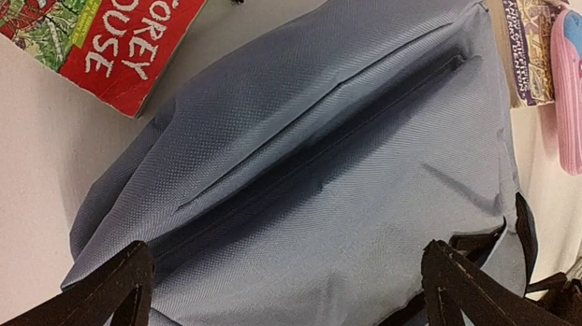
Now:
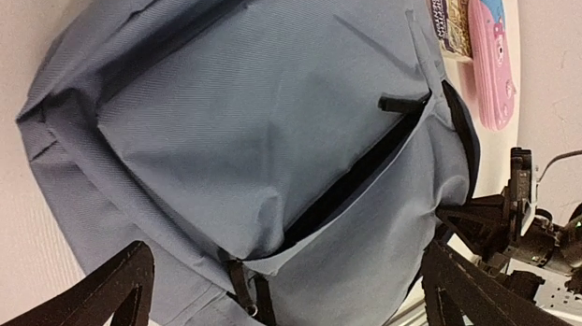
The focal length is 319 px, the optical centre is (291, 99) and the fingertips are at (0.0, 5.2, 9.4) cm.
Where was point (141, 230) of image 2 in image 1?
out of view
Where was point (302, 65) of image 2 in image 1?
[376, 218]
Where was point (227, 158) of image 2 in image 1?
[283, 310]
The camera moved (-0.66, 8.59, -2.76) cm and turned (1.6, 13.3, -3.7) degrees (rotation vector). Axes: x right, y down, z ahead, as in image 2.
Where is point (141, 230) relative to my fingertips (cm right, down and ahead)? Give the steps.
Match in image 1: out of view, so can't triangulate
Depth by eye ≈ 16.5 cm
Right of the camera ≈ -9.0 cm
Down from the camera ≈ 7.8 cm
Offset = (right, down, depth) - fingertips = (-9.0, 7.8, 16.5) - (0.0, 5.2, 9.4) = (-9.0, 2.6, 7.1) cm
Is that point where the fingertips would close? no
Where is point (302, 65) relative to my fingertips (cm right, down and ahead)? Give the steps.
Match in image 1: (376, 218)
Lens distortion: small
With the camera's turn undone = (376, 218) rotated by (-1.6, -13.3, 3.7) degrees = (293, 227)
Disparity in y = 227 - 65 = 162 px
Pixels from centre = 227 - 99 = 128 px
Depth = (focal length * move down - pixels from centre * move ahead) / disparity = (319 * 8.59 - 128 * (-2.76)) / 162 = (2740.21 - (-353.28)) / 162 = 3093.49 / 162 = 19.1 cm
Right of the camera = (x - centre x) * depth / focal length = (302 - 291) * 19.1 / 319 = 0.7 cm
Down from the camera = (y - centre y) * depth / focal length = (65 - 99) * 19.1 / 319 = -2.0 cm
Offset = (right, down, depth) - fingertips = (0.7, -2.0, 19.1) - (0.0, 5.2, 9.4) = (0.7, -7.2, 9.7) cm
Is that point where the fingertips would close? no
